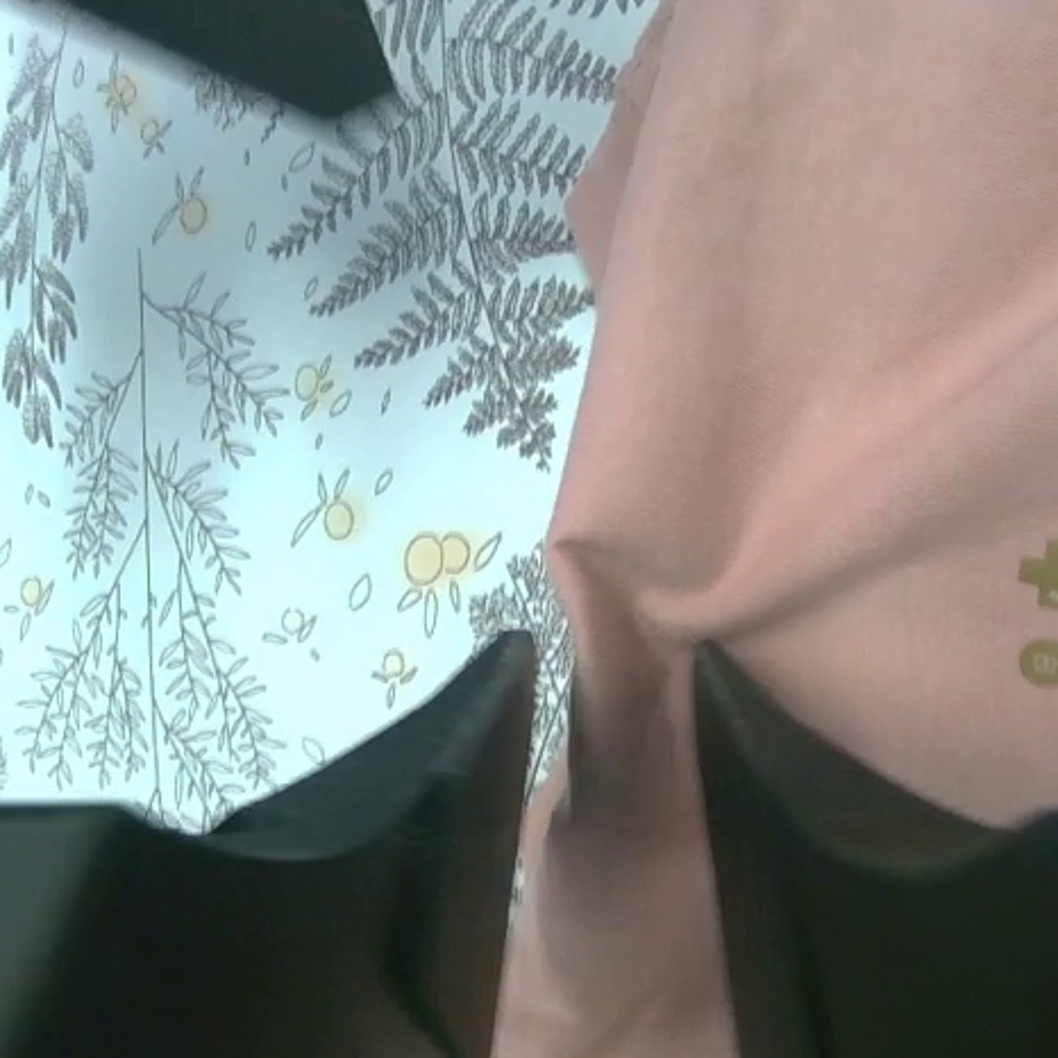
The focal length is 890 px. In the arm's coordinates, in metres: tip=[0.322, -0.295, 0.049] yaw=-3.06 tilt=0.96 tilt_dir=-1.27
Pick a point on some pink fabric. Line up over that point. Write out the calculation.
Pink fabric: at (979, 282)
Spot straight below the gripper: (607, 653)
Offset right in the image: about 0.059 m
Offset up in the image: about 0.057 m
Image right, in the arm's axes = (cos(yaw), sin(yaw)) = (cos(-3.06), sin(-3.06)) = (-0.997, -0.082)
Image up, in the arm's axes = (-sin(yaw), cos(yaw)) = (0.082, -0.997)
Move = offset right * image right + offset up * image up = 0.059 * (-0.997, -0.082) + 0.057 * (0.082, -0.997) = (-0.054, -0.062) m
Target = tip + move = (0.322, -0.295) + (-0.054, -0.062) = (0.268, -0.357) m
Length of the move = sqrt((-0.054)^2 + (-0.062)^2) = 0.082 m
Lined up to begin with (within 0.02 m)? 0.082 >= 0.02, so no
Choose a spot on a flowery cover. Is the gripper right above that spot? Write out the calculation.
Flowery cover: at (248, 357)
Spot straight below the gripper: (607, 653)
Offset right in the image: about -0.102 m
Offset up in the image: about 0.066 m
Image right, in the arm's axes = (cos(yaw), sin(yaw)) = (cos(-3.06), sin(-3.06)) = (-0.997, -0.082)
Image up, in the arm's axes = (-sin(yaw), cos(yaw)) = (0.082, -0.997)
Move = offset right * image right + offset up * image up = -0.102 * (-0.997, -0.082) + 0.066 * (0.082, -0.997) = (0.107, -0.057) m
Target = tip + move = (0.322, -0.295) + (0.107, -0.057) = (0.429, -0.352) m
Length of the move = sqrt(0.107^2 + (-0.057)^2) = 0.121 m
Lined up (within 0.02 m)? 0.121 >= 0.02, so no
